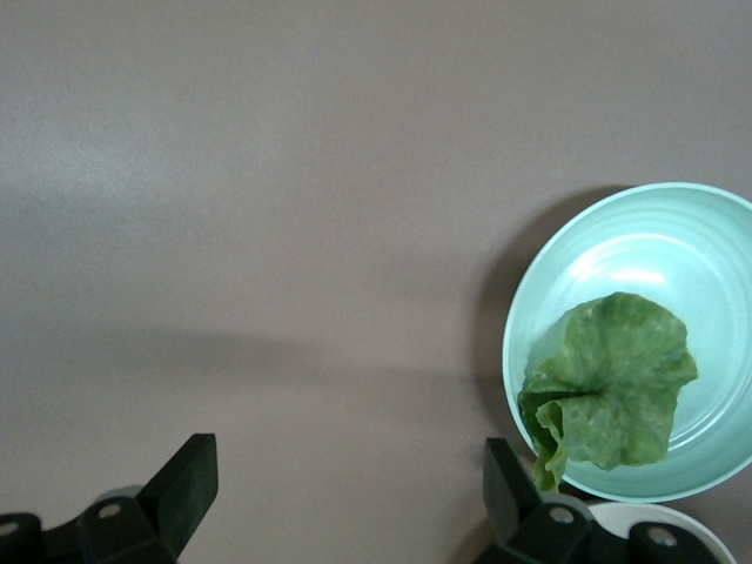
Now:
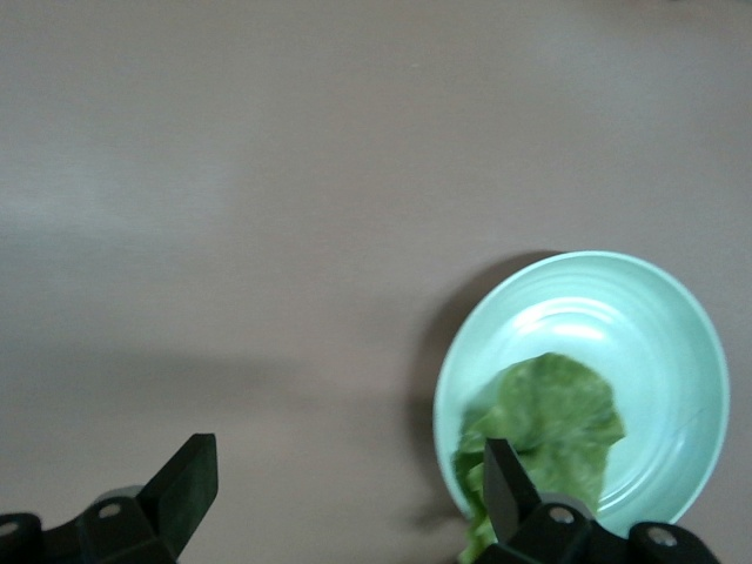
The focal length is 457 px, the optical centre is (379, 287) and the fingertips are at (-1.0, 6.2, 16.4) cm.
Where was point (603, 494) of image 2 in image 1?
[673, 434]
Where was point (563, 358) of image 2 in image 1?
[633, 298]
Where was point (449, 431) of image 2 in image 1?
[515, 372]
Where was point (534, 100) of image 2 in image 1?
[607, 19]
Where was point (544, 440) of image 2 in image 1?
[612, 381]
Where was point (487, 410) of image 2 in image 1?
[553, 351]
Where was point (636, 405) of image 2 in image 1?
[710, 346]
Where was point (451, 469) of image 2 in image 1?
[518, 408]
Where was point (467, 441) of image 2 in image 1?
[532, 381]
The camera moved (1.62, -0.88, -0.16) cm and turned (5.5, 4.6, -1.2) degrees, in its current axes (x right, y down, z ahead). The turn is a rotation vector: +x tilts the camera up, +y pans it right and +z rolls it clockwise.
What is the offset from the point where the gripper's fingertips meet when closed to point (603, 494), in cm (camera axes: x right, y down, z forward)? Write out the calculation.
Match in image 1: (673, 434)
Lens distortion: small
Corrected for the turn = (673, 434) rotated by (-5.5, -4.6, 1.2) degrees = (629, 482)
Disparity in x = 629 - 603 = 26 px
Pixels from centre = 629 - 379 = 250 px
Depth = (focal length * move right - pixels from centre * move ahead) / disparity = (457 * 1.62 - 250 * (-0.16)) / 26 = (740.34 - (-40)) / 26 = 780.34 / 26 = 30.0 cm
Right of the camera: about 14.9 cm
Down from the camera: about 13.8 cm
Offset = (right, down, depth) - fingertips = (14.9, 13.8, 30.0) - (-1.0, 6.2, 16.4) = (15.9, 7.6, 13.6) cm
Between the fingers? no
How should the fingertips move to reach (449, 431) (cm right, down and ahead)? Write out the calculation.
Match in image 1: (515, 372)
Lens distortion: small
Corrected for the turn = (515, 372) rotated by (-5.5, -4.6, 1.2) degrees = (476, 419)
Disparity in x = 476 - 449 = 27 px
Pixels from centre = 476 - 379 = 97 px
Depth = (focal length * move right - pixels from centre * move ahead) / disparity = (457 * 1.62 - 97 * (-0.16)) / 27 = (740.34 - (-15.52)) / 27 = 755.86 / 27 = 28.0 cm
Right of the camera = (x - centre x) * depth / focal length = (449 - 379) * 28.0 / 457 = 4.3 cm
Down from the camera = (y - centre y) * depth / focal length = (431 - 287) * 28.0 / 457 = 8.8 cm
Offset = (right, down, depth) - fingertips = (4.3, 8.8, 28.0) - (-1.0, 6.2, 16.4) = (5.3, 2.6, 11.6) cm
Between the fingers? no
